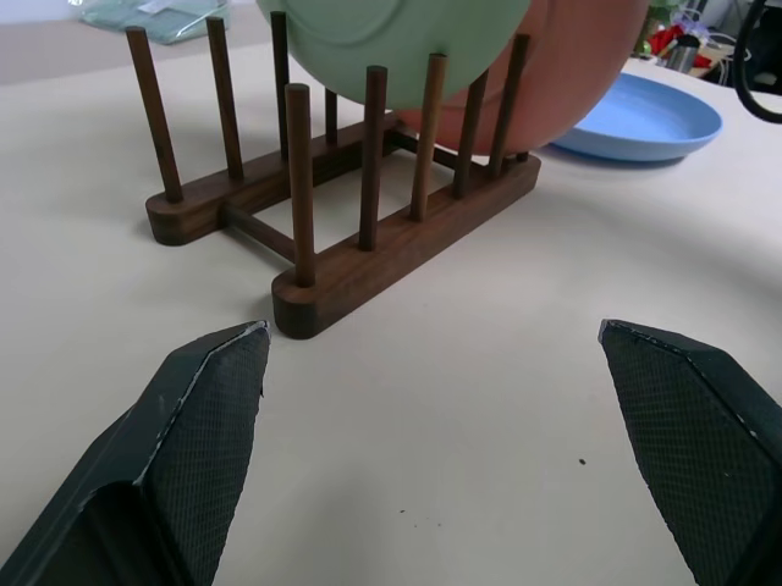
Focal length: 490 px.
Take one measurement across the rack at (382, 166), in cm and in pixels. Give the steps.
Real span ≈ 21.4 cm
Opposite edges: (164, 186), (526, 153)
Apparent span = √((526 − 164)² + (186 − 153)²) = 364 px
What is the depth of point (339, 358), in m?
0.190
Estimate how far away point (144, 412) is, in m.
0.065
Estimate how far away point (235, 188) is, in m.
0.261
